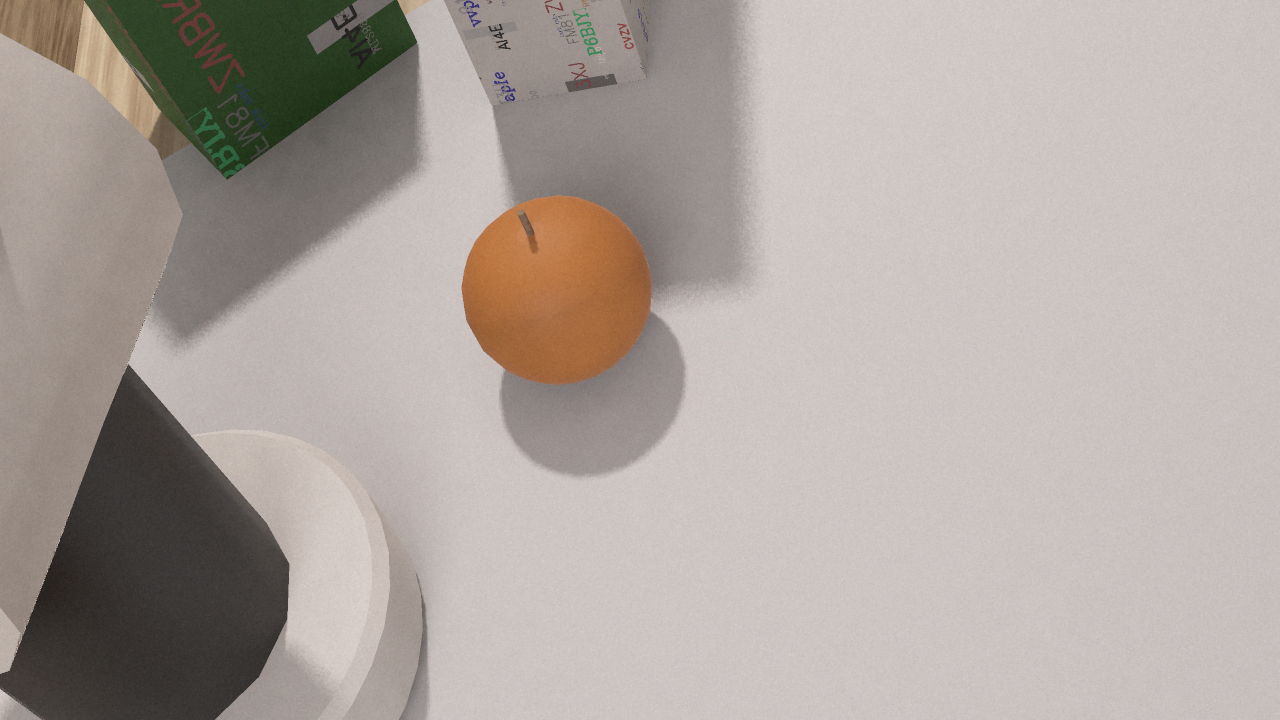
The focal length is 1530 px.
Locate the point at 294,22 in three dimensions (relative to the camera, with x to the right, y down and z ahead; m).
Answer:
(-0.138, -0.135, 0.608)

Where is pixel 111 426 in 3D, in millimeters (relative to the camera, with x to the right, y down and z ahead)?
(-129, 16, 372)

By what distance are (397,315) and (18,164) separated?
0.229 metres

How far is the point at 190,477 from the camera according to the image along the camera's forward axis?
40.8cm

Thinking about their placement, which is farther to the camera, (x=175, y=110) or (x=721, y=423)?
(x=175, y=110)

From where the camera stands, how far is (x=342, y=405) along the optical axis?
54.0cm

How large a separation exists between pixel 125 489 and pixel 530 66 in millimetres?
277

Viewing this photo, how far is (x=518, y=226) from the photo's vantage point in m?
0.489

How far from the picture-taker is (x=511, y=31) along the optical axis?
1.913 ft

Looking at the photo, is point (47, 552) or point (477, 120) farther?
point (477, 120)

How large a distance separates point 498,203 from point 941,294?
0.176m

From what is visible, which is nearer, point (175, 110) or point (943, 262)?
point (943, 262)

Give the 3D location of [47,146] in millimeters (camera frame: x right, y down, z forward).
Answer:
(-133, -48, 343)

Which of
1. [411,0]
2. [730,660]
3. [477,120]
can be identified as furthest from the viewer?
[411,0]

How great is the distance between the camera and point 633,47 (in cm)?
58.8

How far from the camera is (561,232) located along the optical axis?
0.483 m

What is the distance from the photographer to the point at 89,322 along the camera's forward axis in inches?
13.60

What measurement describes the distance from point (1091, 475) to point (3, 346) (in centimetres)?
29.9

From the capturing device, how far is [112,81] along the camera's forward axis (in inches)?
27.24

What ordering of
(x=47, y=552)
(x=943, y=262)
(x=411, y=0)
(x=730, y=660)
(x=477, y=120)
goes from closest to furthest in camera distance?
(x=47, y=552) → (x=730, y=660) → (x=943, y=262) → (x=477, y=120) → (x=411, y=0)

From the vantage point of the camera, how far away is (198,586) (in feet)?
1.342

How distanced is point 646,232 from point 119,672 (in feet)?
0.794

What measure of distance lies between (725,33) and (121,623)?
13.22 inches
